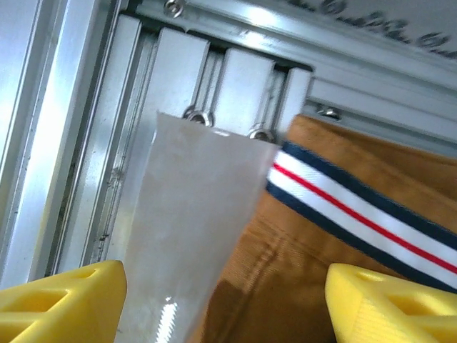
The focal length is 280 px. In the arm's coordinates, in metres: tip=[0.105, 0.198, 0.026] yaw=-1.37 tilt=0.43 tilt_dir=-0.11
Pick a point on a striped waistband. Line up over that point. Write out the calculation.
Striped waistband: at (357, 215)
Where the gripper would land: (225, 274)
Error right in the image ≈ 0.041 m
Error up in the image ≈ 0.021 m
Image right, in the arm's axes = (cos(yaw), sin(yaw)) = (cos(-1.37), sin(-1.37)) = (0.199, -0.980)
Image up, in the arm's axes = (-sin(yaw), cos(yaw)) = (0.980, 0.199)
Move = error right × image right + error up × image up = 0.041 × (0.199, -0.980) + 0.021 × (0.980, 0.199) = (0.029, -0.036) m
Goal = tip + move = (0.105, 0.198) + (0.029, -0.036) = (0.134, 0.162) m
Distance to move = √(0.029² + (-0.036)²) = 0.046 m
Lined up to begin with (within 0.02 m)? 0.046 ≥ 0.02, so no
